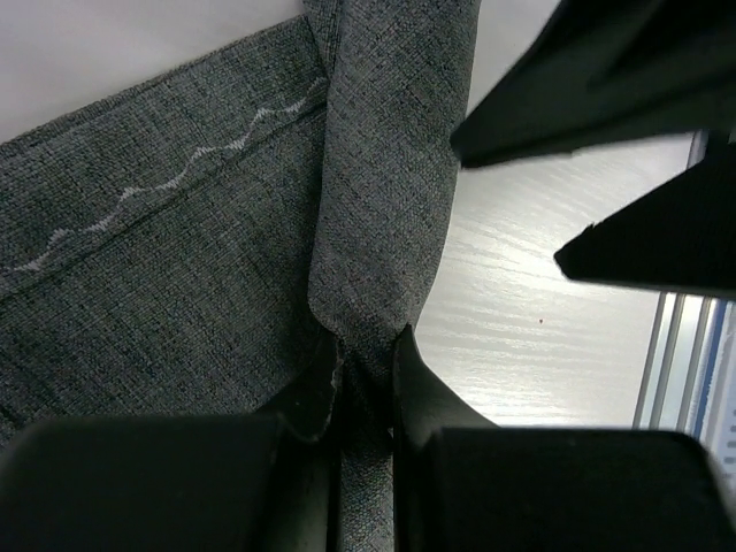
Give the depth of point (x=385, y=184) relative to the camera.
A: 58.3cm
B: 27.7cm
C: 13.1cm
D: 6.2cm

C

Range to point (x=305, y=97)?
A: 32.6cm
B: 14.3cm
C: 21.6cm

B

Point (x=435, y=357) closer than point (x=612, y=273)?
A: Yes
B: No

B

Judging from the image, how far is point (x=299, y=190) from point (x=305, y=97)?
A: 1.4cm
B: 3.0cm

B

Check: point (x=234, y=273) nearer than 9cm to camera?
A: Yes
B: No

B

